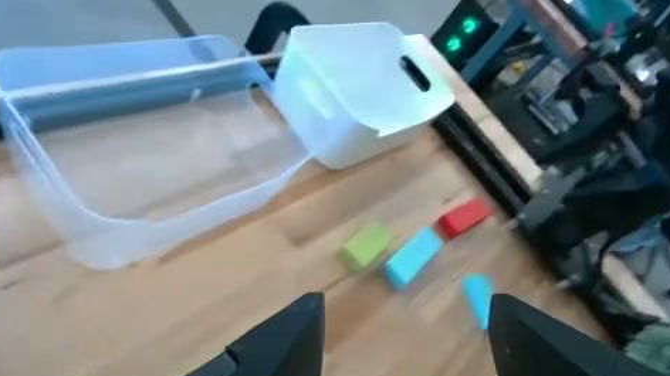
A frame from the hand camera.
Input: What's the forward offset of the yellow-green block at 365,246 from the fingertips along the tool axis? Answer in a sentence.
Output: Only counting the approach direction, the yellow-green block at 365,246 is forward of the fingertip plane by 325 millimetres.
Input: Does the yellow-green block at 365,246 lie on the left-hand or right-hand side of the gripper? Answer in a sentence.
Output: To center on the yellow-green block at 365,246, the arm must translate left.
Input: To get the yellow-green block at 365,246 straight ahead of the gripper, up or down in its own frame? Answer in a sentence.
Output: To aim directly at the yellow-green block at 365,246, the end effector must shift, in its own frame, down.
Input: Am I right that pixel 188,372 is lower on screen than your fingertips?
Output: Yes.
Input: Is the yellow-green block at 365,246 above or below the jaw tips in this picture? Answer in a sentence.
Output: The yellow-green block at 365,246 appears above the jaw tips in the picture.
